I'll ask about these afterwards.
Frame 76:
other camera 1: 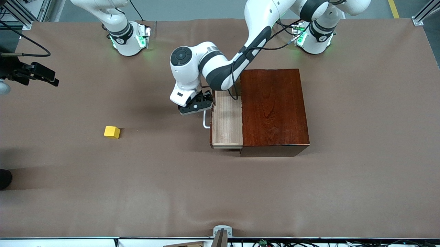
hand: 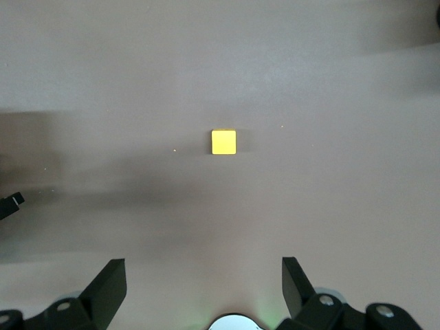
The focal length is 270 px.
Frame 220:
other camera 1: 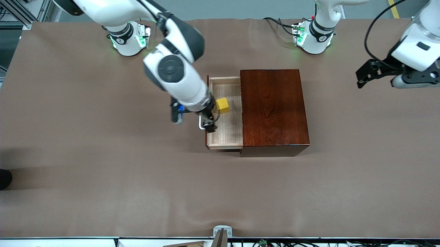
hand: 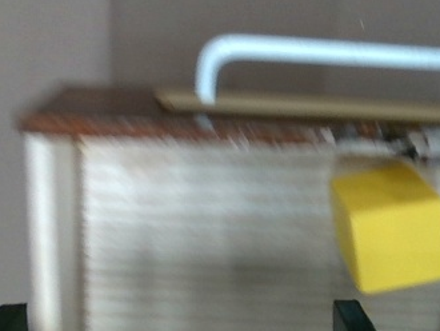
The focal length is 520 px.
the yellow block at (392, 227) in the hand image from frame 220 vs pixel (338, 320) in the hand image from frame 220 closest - Pixel (338, 320) in the hand image from frame 220.
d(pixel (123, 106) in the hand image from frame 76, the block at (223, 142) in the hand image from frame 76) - 24.0 centimetres.
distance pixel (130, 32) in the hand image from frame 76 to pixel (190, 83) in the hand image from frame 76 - 16.2 centimetres.
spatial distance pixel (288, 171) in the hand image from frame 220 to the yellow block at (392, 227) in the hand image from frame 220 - 6.9 centimetres.
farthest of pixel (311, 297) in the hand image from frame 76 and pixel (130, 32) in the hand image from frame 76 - Pixel (130, 32) in the hand image from frame 76.
